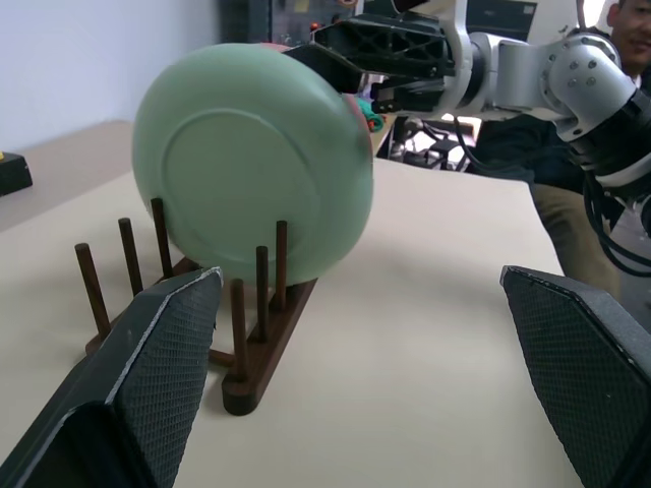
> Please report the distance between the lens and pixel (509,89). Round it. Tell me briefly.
About 29 cm from the camera.
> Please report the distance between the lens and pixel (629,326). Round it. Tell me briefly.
About 7 cm from the camera.
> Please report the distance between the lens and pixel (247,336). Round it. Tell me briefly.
About 30 cm from the camera.
